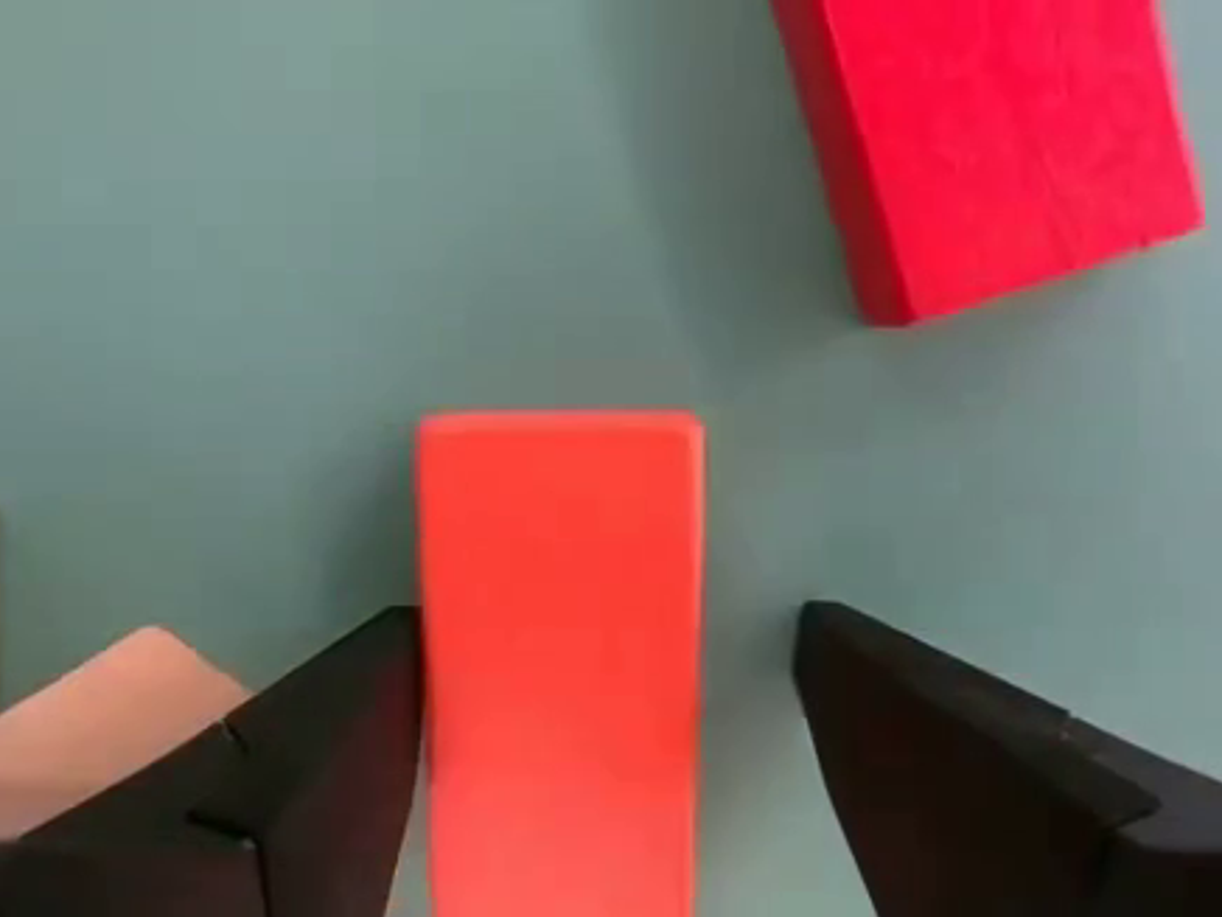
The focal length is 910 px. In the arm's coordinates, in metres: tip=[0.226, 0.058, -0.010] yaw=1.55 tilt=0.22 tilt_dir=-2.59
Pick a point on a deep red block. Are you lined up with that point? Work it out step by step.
Deep red block: at (990, 141)
Where the gripper would land: (640, 653)
Gap right in the picture ≈ 0.033 m
Gap up in the picture ≈ 0.057 m
Picture right, in the arm's axes = (cos(yaw), sin(yaw)) = (cos(1.55), sin(1.55)) = (0.021, 1.000)
Picture up, in the arm's axes = (-sin(yaw), cos(yaw)) = (-1.000, 0.021)
Move = gap right · picture right + gap up · picture up = 0.033 · (0.021, 1.000) + 0.057 · (-1.000, 0.021) = (-0.056, 0.034) m
New position = tip + move = (0.226, 0.058) + (-0.056, 0.034) = (0.170, 0.092) m
Distance to move = √((-0.056)² + 0.034²) = 0.066 m
Lined up (within 0.02 m)? 0.066 ≥ 0.02, so no
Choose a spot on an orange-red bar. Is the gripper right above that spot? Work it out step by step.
Orange-red bar: at (561, 674)
Where the gripper would land: (640, 653)
Gap right in the picture ≈ -0.008 m
Gap up in the picture ≈ 0.002 m
Picture right, in the arm's axes = (cos(yaw), sin(yaw)) = (cos(1.55), sin(1.55)) = (0.021, 1.000)
Picture up, in the arm's axes = (-sin(yaw), cos(yaw)) = (-1.000, 0.021)
Move = gap right · picture right + gap up · picture up = -0.008 · (0.021, 1.000) + 0.002 · (-1.000, 0.021) = (-0.002, -0.008) m
New position = tip + move = (0.226, 0.058) + (-0.002, -0.008) = (0.224, 0.050) m
Distance to move = √((-0.002)² + (-0.008)²) = 0.008 m
Lined up (within 0.02 m)? 0.008 < 0.02, so yes
